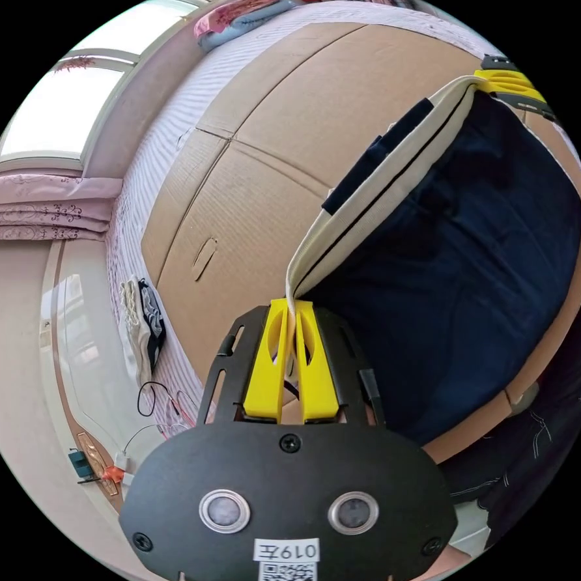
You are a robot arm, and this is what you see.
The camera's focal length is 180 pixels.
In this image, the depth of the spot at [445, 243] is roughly 7.1 in.
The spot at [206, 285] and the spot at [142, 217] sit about 26.2 in from each other.
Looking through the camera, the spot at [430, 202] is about 6.8 in away.
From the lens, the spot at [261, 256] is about 12.9 in away.
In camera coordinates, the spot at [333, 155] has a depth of 10.1 in.
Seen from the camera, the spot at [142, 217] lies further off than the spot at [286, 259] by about 14.3 in.
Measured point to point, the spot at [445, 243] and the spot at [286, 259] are 9.4 in apart.
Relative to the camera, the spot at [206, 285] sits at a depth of 15.8 in.
